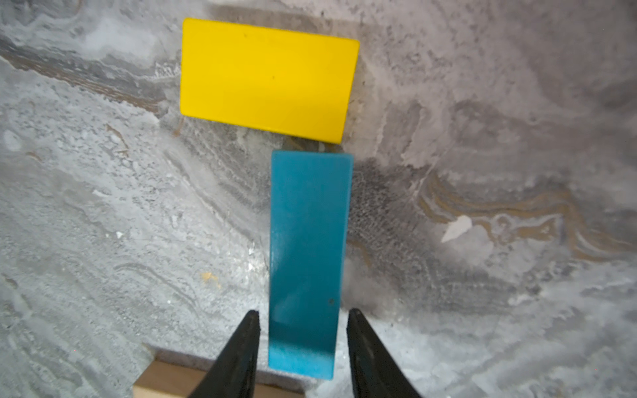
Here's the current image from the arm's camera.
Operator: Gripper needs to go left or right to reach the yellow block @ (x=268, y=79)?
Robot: Left
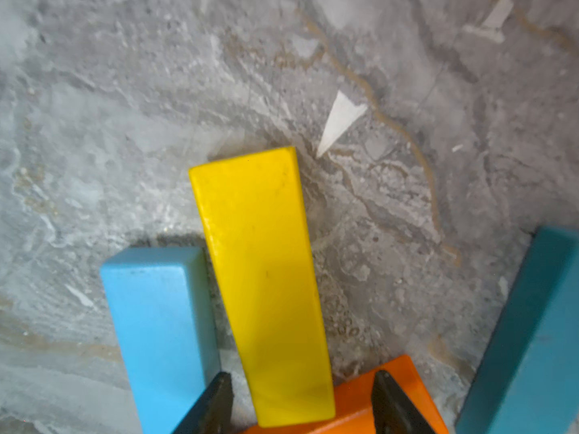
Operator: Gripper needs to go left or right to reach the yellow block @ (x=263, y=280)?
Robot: Left
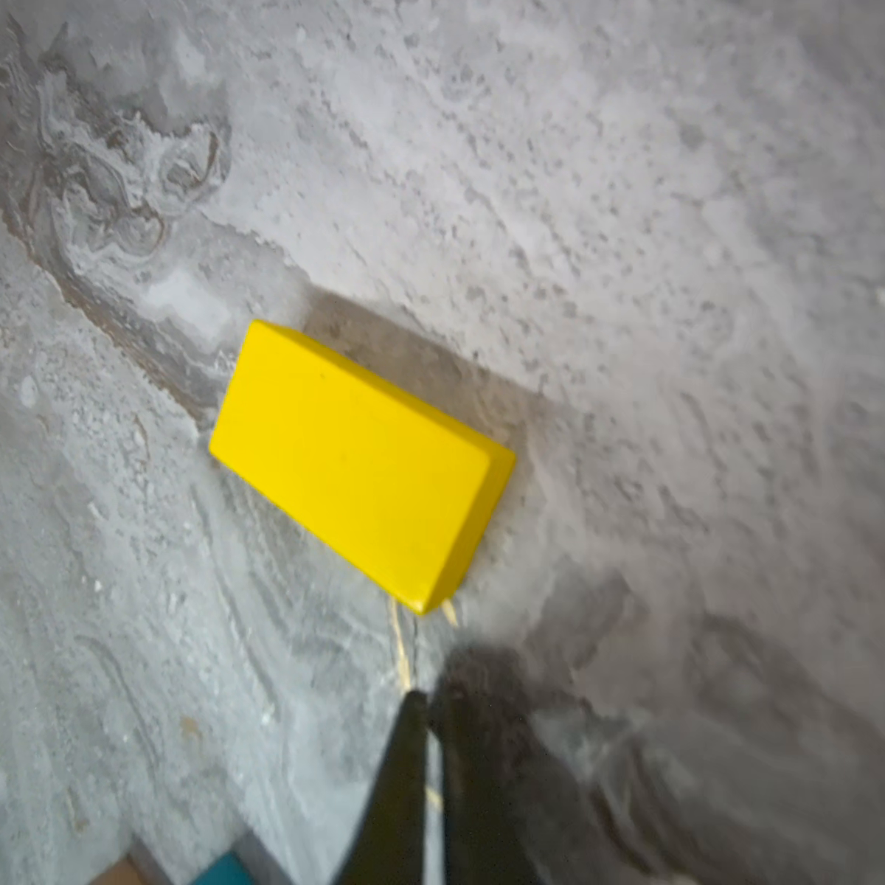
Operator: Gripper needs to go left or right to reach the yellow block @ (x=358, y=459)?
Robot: Left
